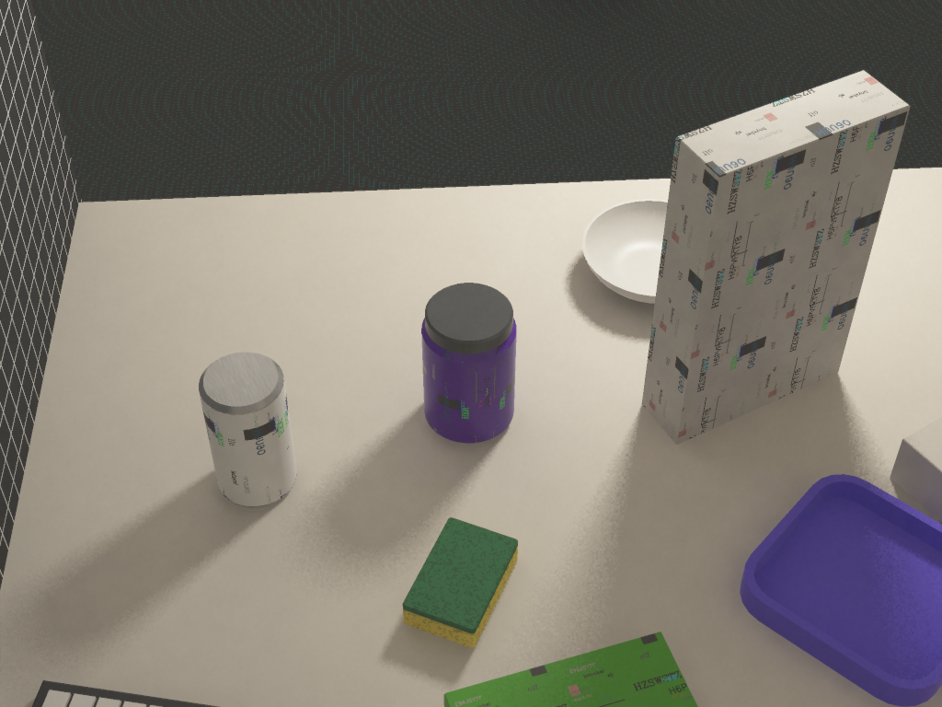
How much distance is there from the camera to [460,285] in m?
1.162

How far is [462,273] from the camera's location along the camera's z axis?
53.39 inches

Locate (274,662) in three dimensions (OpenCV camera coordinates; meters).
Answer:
(-0.147, 0.231, 1.055)

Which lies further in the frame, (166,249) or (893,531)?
(166,249)

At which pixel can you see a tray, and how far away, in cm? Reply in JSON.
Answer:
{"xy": [855, 587], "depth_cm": 109.9}

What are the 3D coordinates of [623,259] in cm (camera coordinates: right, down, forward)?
(14.8, -9.1, 136.5)

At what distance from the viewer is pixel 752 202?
1036mm

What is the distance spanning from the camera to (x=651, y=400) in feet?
3.992

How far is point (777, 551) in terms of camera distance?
1123mm

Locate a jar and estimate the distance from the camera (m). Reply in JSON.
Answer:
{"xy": [468, 362], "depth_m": 1.128}

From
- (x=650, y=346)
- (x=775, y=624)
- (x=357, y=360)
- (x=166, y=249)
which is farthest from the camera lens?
(x=166, y=249)

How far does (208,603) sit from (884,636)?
51.8cm

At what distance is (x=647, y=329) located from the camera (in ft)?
4.276

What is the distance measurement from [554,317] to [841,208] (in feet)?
1.025

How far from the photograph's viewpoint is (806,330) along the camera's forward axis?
1189 mm

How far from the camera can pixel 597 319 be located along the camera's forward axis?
4.304ft

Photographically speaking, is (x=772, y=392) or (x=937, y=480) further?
(x=772, y=392)

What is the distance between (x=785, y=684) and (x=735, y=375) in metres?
0.265

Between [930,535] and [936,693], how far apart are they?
0.136 m
